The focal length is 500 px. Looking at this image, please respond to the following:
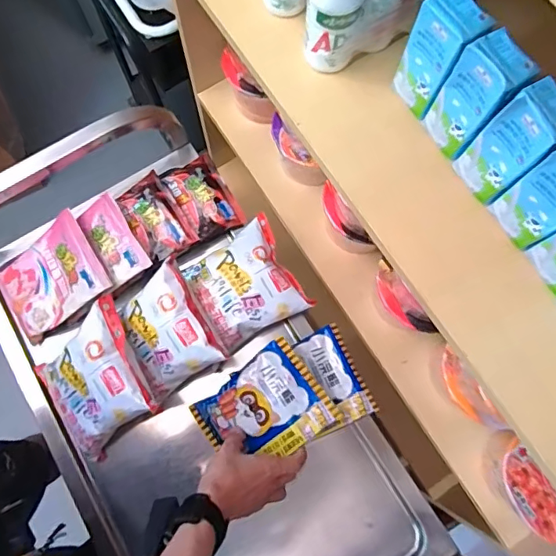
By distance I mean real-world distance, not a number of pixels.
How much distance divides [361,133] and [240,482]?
15.95 inches

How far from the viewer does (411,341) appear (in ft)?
2.467

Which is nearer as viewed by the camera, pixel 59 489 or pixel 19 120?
pixel 59 489

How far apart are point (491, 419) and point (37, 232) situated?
683mm

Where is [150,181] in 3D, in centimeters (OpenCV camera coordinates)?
(-19.9, -15.1, 75.4)

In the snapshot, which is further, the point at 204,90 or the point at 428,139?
the point at 204,90

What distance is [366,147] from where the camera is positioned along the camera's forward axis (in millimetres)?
521

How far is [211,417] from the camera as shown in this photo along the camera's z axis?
0.688 metres

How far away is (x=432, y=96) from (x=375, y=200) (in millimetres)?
113

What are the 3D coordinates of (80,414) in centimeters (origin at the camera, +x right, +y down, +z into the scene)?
(-25.4, 17.3, 64.2)

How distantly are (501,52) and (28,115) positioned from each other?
6.241 feet

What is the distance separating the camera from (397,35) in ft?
1.662

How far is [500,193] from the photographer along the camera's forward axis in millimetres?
453

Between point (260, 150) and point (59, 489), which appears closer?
point (260, 150)

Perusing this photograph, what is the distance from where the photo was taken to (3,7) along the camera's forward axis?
1680mm

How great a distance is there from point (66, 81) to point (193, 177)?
4.453 feet

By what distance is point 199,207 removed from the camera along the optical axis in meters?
0.761

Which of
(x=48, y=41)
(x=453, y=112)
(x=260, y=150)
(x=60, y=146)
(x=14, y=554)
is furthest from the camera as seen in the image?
(x=48, y=41)

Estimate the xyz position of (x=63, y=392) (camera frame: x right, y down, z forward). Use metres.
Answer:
(-0.277, 0.146, 0.644)

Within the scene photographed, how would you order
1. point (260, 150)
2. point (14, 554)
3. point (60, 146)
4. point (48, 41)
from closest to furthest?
point (14, 554)
point (60, 146)
point (260, 150)
point (48, 41)

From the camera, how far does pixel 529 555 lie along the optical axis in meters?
0.683

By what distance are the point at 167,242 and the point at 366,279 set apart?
12.16 inches

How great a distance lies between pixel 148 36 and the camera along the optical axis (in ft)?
2.868
